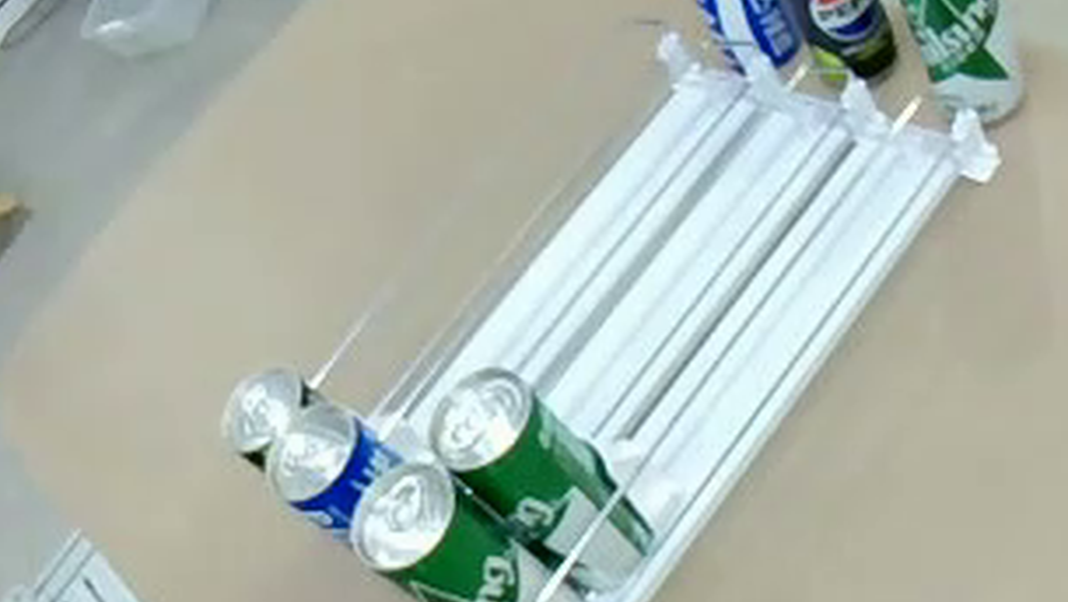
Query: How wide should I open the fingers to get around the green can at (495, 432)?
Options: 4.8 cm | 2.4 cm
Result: 4.8 cm
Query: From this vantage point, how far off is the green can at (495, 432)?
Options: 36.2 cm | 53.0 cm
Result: 53.0 cm
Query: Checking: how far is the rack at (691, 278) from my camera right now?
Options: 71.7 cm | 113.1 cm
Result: 71.7 cm
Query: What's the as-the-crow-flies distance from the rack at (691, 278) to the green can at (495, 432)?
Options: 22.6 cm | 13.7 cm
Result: 22.6 cm
